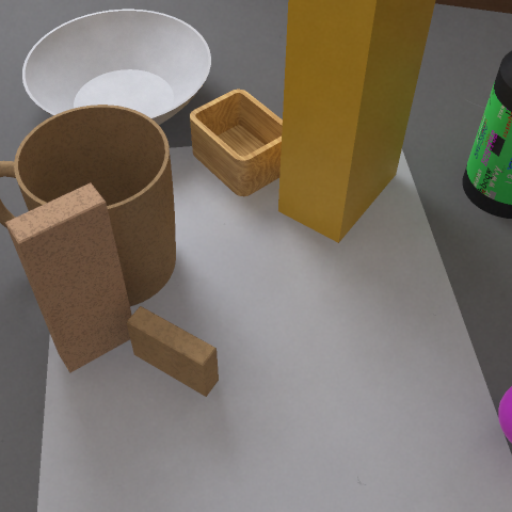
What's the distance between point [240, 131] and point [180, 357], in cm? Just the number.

23

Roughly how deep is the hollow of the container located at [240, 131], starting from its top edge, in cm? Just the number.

3

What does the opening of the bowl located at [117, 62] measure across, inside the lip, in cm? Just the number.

15

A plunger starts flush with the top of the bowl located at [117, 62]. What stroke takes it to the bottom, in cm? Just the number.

4

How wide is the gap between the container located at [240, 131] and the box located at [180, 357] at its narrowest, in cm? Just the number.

14

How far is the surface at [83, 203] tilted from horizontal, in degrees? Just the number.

1

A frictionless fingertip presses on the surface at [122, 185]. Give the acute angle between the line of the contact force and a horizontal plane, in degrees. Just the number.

3

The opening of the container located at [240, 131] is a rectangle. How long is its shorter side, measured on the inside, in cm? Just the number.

5

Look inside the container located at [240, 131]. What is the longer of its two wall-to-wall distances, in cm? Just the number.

6

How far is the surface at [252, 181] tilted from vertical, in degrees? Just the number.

0

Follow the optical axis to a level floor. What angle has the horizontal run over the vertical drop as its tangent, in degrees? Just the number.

38

